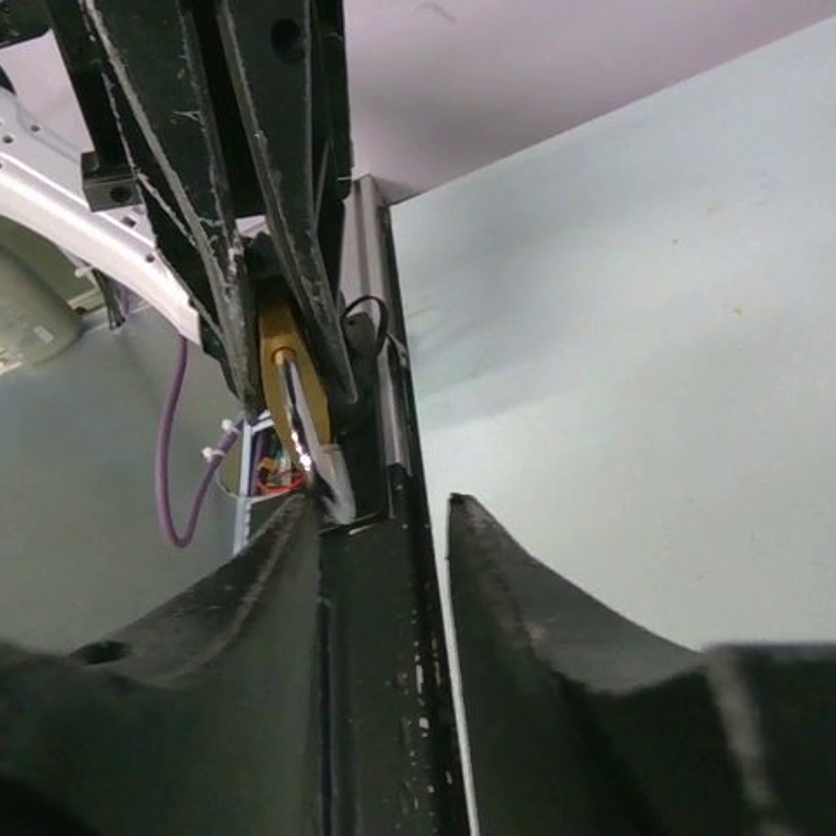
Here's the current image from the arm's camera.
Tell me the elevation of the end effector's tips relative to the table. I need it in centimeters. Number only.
26.2

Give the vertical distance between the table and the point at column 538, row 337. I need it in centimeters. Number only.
0.0

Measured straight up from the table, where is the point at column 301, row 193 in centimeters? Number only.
29.8

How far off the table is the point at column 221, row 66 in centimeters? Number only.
32.2

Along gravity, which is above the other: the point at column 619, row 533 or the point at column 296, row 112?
point at column 296, row 112

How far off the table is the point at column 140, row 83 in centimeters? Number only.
33.0

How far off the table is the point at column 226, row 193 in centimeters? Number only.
30.5

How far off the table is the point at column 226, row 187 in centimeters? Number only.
30.6

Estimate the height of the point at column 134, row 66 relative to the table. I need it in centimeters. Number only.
33.3

